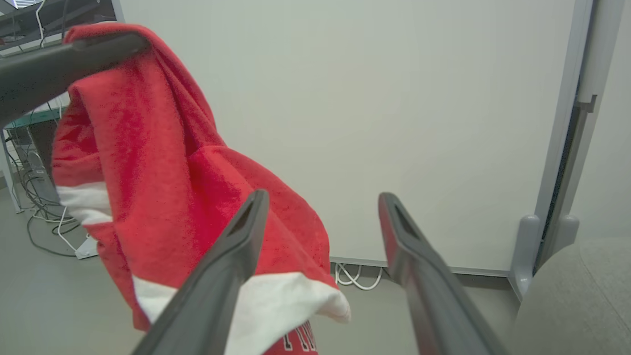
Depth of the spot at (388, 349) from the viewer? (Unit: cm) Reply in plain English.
Looking through the camera, the spot at (388, 349) is about 59.1 cm away.
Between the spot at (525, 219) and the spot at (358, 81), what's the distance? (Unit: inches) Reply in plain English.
The real-world distance between the spot at (525, 219) and the spot at (358, 81) is approximately 19.0 in.
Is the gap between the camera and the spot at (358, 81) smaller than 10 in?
No
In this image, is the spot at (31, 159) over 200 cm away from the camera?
No
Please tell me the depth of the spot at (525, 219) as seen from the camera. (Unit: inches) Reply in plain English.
Looking through the camera, the spot at (525, 219) is about 23.4 in away.
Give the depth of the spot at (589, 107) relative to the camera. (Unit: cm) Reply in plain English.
The range from the camera to the spot at (589, 107) is 48.9 cm.
